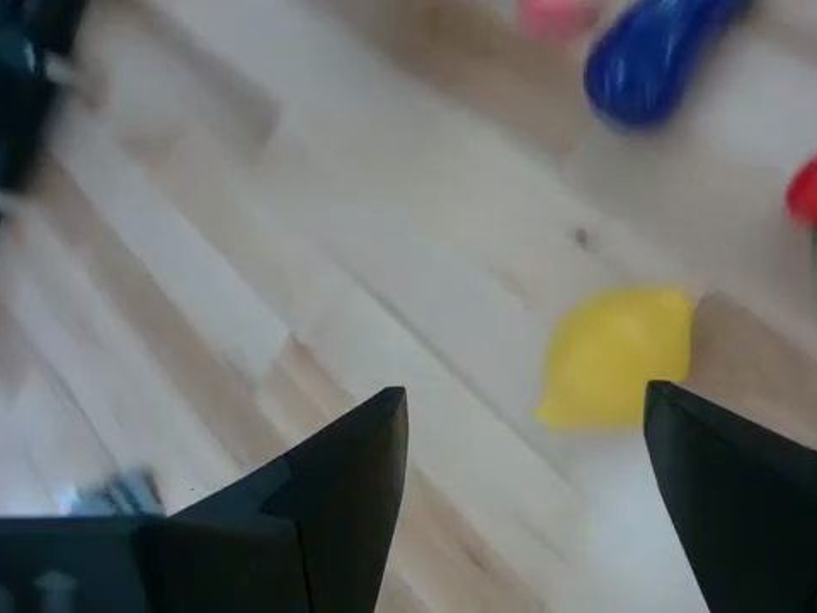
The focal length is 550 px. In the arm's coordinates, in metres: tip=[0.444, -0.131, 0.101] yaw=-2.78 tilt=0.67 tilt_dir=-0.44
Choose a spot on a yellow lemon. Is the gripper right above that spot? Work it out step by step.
Yellow lemon: pixel (620, 343)
Spot straight below the gripper: (620, 396)
Offset right in the image ≈ 0.002 m
Offset up in the image ≈ 0.016 m
Image right, in the arm's axes = (cos(yaw), sin(yaw)) = (cos(-2.78), sin(-2.78)) = (-0.935, -0.354)
Image up, in the arm's axes = (-sin(yaw), cos(yaw)) = (0.354, -0.935)
Move = offset right × image right + offset up × image up = 0.002 × (-0.935, -0.354) + 0.016 × (0.354, -0.935) = (0.004, -0.016) m
New position = tip + move = (0.444, -0.131) + (0.004, -0.016) = (0.448, -0.147) m
Distance to move = √(0.004² + (-0.016)²) = 0.016 m
Lined up (within 0.02 m)? 0.016 < 0.02, so yes
